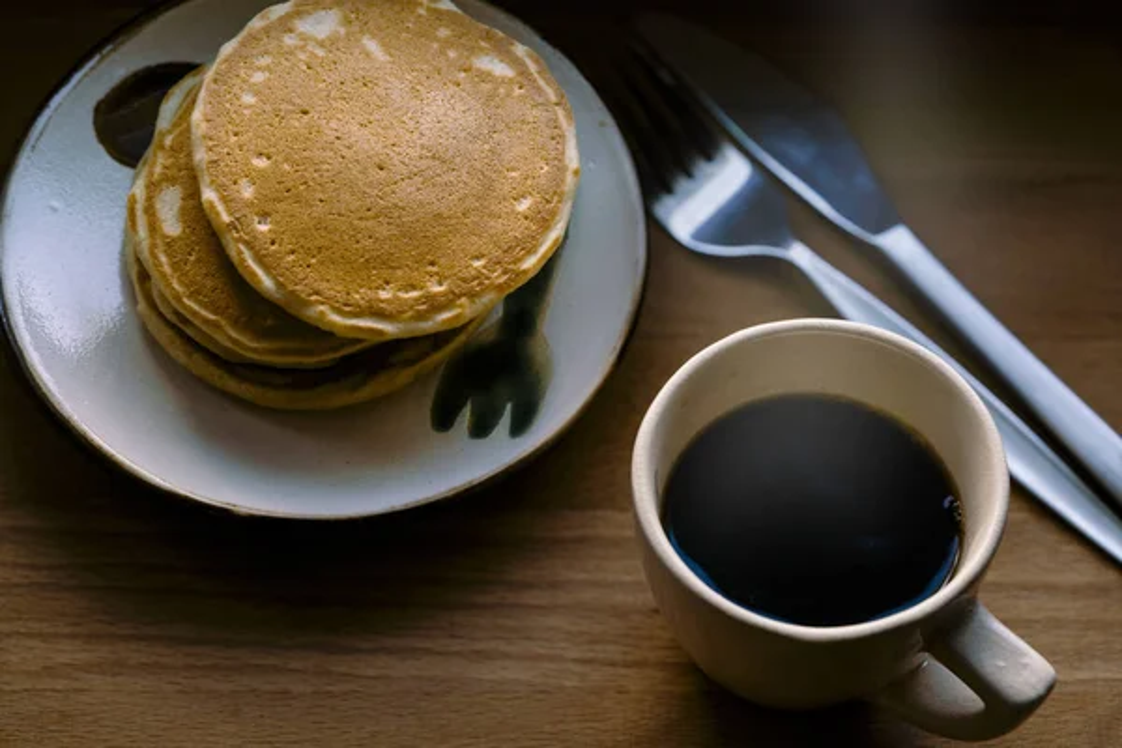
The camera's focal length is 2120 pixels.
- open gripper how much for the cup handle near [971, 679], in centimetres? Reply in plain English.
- Width-wise, the cup handle near [971, 679] comes in at 2.8 cm.
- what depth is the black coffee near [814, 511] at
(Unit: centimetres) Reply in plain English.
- The black coffee near [814, 511] appears at a camera distance of 49.3 cm.
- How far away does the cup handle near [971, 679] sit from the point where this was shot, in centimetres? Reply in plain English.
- From the viewpoint of this photo, the cup handle near [971, 679] is 46.2 cm away.
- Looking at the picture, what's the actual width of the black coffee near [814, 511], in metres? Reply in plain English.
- A gripper closing on the black coffee near [814, 511] needs an opening of about 0.068 m.
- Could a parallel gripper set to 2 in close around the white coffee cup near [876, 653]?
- No
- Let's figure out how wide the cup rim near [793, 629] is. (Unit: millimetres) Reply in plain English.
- The real-world width of the cup rim near [793, 629] is close to 83 mm.
